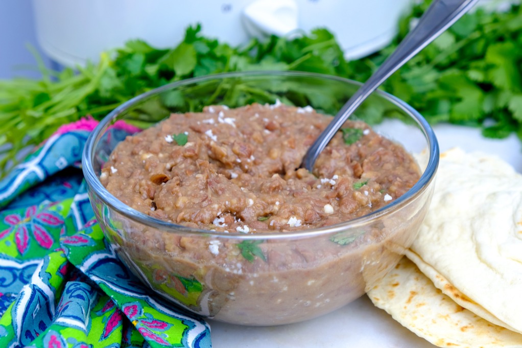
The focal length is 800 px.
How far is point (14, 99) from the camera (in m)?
0.634
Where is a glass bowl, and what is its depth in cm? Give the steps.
Location: (262, 257)
Opposite edges: (98, 215), (427, 207)
Size in pixels = sqrt((427 - 98)^2 + (215 - 207)^2) = 329 px
Real size ≈ 16.1 cm
Depth = focal length * real size / size in pixels = 800 * 16.1 / 329 = 39.1 cm
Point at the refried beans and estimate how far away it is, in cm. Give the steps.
Location: (257, 170)
Opposite edges: (102, 168), (419, 170)
Size in pixels = sqrt((419 - 102)^2 + (170 - 168)^2) = 317 px
Real size ≈ 17.1 cm
Depth = focal length * real size / size in pixels = 800 * 17.1 / 317 = 43.2 cm
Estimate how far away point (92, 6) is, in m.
0.593
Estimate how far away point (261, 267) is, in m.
0.368
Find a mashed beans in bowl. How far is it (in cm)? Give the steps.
Location: (260, 211)
Opposite edges: (93, 201), (422, 216)
Size in pixels = sqrt((422 - 93)^2 + (216 - 201)^2) = 329 px
Real size ≈ 16.5 cm
Depth = focal length * real size / size in pixels = 800 * 16.5 / 329 = 40.1 cm
